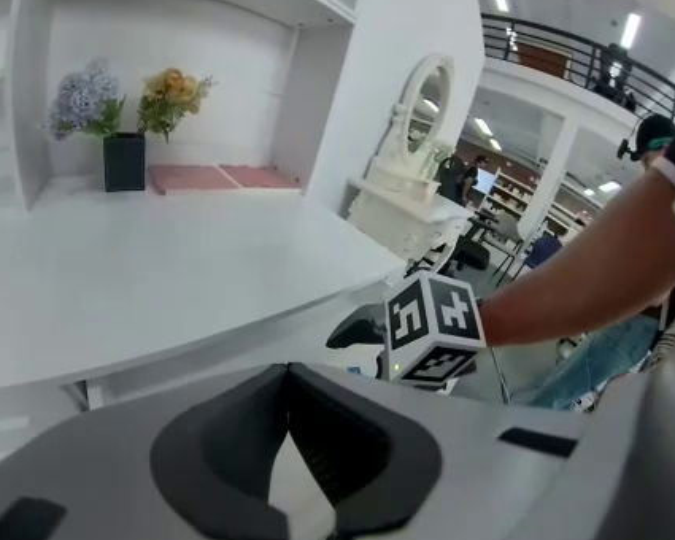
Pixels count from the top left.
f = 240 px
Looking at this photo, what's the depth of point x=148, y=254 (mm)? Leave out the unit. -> 270
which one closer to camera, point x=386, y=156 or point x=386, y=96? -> point x=386, y=96
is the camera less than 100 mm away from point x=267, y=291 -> No.
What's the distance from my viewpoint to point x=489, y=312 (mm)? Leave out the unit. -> 236
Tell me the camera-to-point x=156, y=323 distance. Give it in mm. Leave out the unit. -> 202
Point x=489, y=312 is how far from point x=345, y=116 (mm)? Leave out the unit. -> 990
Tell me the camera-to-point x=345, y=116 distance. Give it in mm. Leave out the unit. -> 927
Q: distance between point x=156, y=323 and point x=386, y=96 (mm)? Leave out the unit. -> 1313
